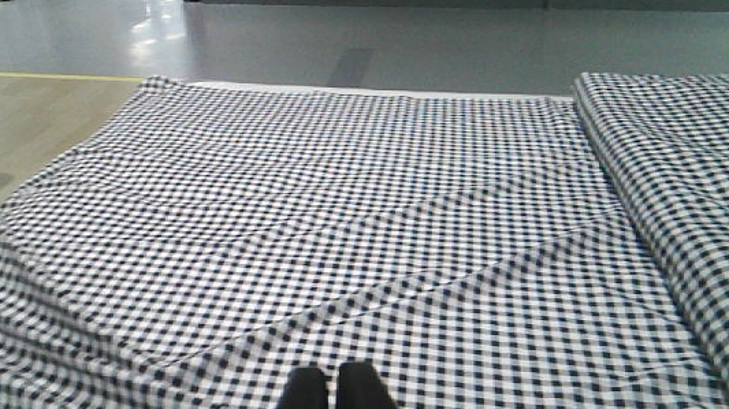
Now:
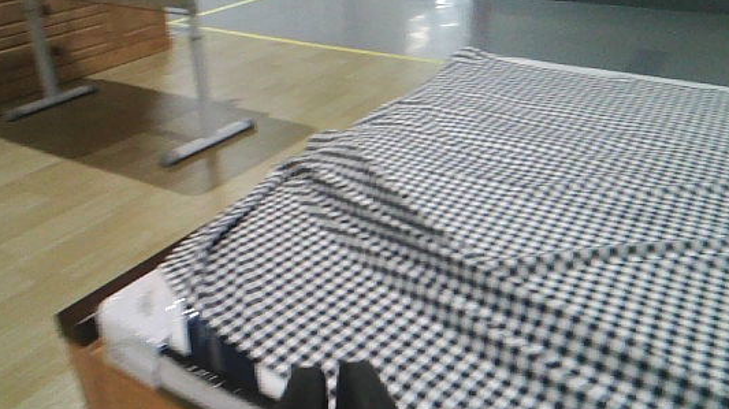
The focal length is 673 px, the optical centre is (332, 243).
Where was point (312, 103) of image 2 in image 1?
[8, 145]
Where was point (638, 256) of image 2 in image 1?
[339, 315]
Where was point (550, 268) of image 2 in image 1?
[245, 355]
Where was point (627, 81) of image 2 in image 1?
[321, 97]
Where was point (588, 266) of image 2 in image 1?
[288, 340]
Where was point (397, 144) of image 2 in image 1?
[66, 211]
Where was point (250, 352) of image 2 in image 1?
out of view
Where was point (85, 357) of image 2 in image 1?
out of view
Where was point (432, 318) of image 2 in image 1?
out of view
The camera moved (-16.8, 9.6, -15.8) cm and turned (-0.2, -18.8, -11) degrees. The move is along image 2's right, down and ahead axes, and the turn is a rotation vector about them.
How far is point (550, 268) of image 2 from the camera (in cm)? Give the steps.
Same point in image 1: (245, 355)
Lens distortion: small
Corrected for the turn = (245, 355) rotated by (0.2, 18.8, 11) degrees = (447, 356)
Shift in x = 447 − 550 = -103 px
Pixels from centre = 447 − 332 = 115 px
Depth = (focal length × move right − pixels from centre × move ahead) ÷ shift = (673 × (-16.8) − 115 × (-15.8)) ÷ (-103) = (-11306.4 − (-1817)) ÷ (-103) = -9489.4 ÷ (-103) = 92.1 cm
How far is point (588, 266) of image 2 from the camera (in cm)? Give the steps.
Same point in image 1: (288, 340)
Lens distortion: small
Corrected for the turn = (288, 340) rotated by (0.2, 18.8, 11) degrees = (493, 352)
Shift in x = 493 − 588 = -95 px
Pixels from centre = 493 − 332 = 161 px
Depth = (focal length × move right − pixels from centre × move ahead) ÷ shift = (673 × (-16.8) − 161 × (-15.8)) ÷ (-95) = (-11306.4 − (-2543.8)) ÷ (-95) = -8762.6 ÷ (-95) = 92.2 cm
